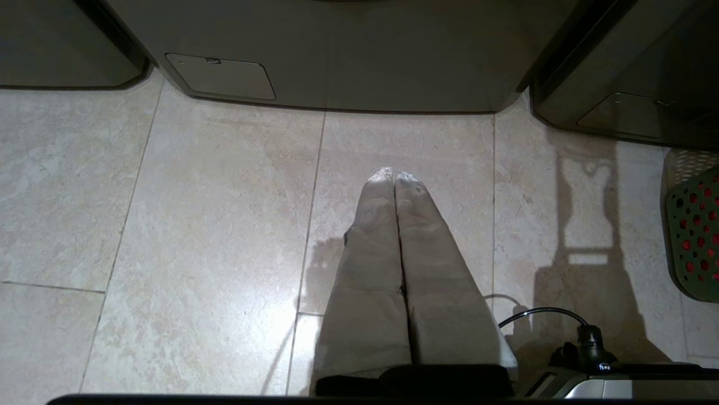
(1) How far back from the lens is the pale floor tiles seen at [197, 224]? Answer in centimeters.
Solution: 67.1cm
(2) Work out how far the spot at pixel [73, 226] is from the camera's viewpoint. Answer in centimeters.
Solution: 67.2cm
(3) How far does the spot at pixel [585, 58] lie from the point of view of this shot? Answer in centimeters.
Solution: 55.0cm
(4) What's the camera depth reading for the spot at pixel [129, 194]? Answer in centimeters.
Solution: 68.2cm
